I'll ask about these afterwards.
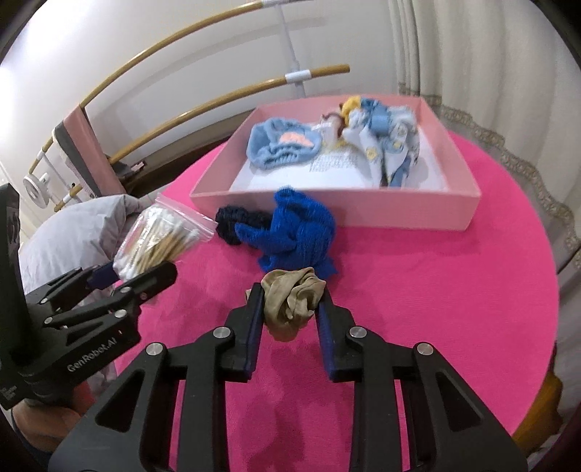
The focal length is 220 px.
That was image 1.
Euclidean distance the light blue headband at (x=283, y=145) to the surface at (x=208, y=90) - 1284 mm
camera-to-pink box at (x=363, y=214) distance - 185 mm
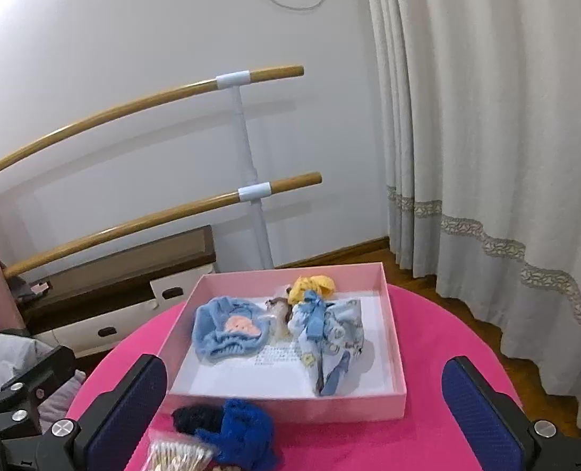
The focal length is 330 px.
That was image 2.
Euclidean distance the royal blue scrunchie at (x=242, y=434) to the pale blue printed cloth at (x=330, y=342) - 135 mm
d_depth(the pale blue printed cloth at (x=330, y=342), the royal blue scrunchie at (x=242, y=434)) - 83 mm
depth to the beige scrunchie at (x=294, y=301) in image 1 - 96 mm
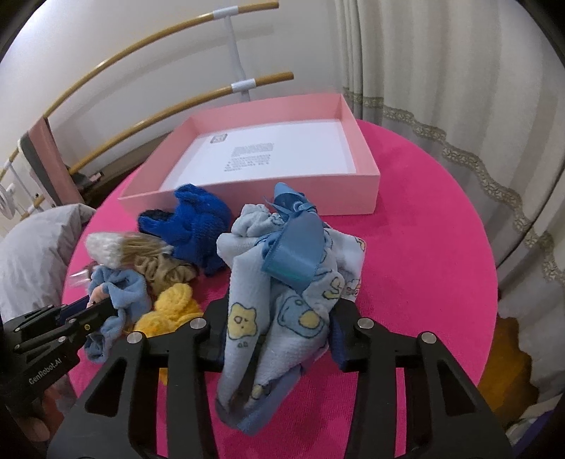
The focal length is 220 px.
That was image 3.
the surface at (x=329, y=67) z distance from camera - 1263 mm
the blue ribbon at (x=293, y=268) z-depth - 78 mm
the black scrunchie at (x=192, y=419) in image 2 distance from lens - 273 mm
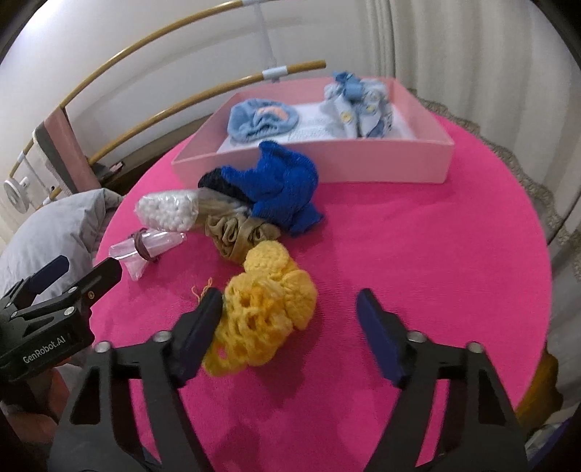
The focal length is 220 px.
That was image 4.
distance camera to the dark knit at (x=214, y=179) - 179 mm
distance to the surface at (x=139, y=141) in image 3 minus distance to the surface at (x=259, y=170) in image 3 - 955 mm
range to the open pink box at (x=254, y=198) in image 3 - 190 mm
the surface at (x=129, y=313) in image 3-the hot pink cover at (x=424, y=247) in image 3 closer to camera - The surface at (x=129, y=313) in image 3
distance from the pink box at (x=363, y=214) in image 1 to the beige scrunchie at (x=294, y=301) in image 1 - 118 mm
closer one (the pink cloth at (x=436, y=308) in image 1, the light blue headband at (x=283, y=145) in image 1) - The pink cloth
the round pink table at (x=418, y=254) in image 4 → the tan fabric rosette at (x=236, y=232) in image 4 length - 131 mm
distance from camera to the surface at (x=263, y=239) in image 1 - 150 mm
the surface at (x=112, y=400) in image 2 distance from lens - 74 mm
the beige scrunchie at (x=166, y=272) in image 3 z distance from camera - 153 mm
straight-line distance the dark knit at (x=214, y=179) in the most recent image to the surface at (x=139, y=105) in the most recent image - 1513 mm
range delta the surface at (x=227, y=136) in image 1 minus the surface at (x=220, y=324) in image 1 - 928 mm
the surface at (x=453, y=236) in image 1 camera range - 165 mm
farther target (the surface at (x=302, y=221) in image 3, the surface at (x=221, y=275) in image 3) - The surface at (x=221, y=275) in image 3
